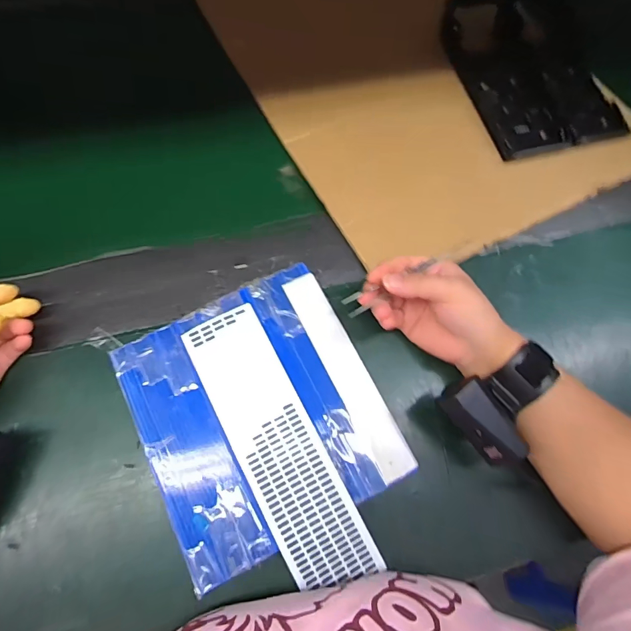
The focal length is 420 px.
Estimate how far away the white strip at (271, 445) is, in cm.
33.7
